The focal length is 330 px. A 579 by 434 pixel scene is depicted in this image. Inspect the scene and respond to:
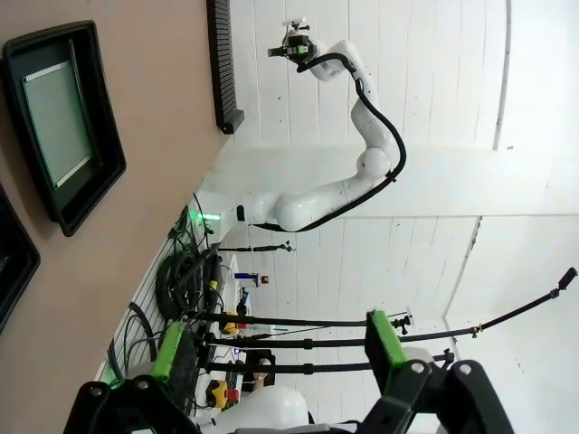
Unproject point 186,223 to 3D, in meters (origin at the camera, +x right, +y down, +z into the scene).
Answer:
(-0.326, 0.008, 1.015)

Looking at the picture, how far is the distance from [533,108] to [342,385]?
2.572 m

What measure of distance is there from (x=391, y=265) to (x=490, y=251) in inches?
36.09

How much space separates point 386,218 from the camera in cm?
232.7

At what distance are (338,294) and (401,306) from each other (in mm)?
623

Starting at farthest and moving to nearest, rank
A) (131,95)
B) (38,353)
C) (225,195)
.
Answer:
(225,195), (131,95), (38,353)

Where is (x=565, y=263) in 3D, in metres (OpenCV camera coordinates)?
(2.821, 0.431, 2.438)

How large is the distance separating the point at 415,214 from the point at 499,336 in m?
1.614

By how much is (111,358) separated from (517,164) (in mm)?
2585

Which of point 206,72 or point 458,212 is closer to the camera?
point 206,72

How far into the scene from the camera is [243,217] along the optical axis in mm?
1112

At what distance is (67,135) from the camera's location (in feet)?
0.928

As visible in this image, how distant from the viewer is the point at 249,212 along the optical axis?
1.104m

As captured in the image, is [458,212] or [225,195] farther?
[458,212]

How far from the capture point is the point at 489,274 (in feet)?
8.434

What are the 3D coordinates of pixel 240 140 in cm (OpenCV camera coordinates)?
(-32.0, -53.4, 210.2)

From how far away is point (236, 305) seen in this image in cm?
131.5

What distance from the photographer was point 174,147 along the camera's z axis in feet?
1.920

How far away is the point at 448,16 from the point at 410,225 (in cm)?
151.1

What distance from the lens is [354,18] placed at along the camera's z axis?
163.7cm

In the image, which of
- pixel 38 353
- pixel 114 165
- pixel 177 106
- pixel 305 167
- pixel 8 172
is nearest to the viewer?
pixel 8 172

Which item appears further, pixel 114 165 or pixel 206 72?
pixel 206 72

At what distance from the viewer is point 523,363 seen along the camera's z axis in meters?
2.193
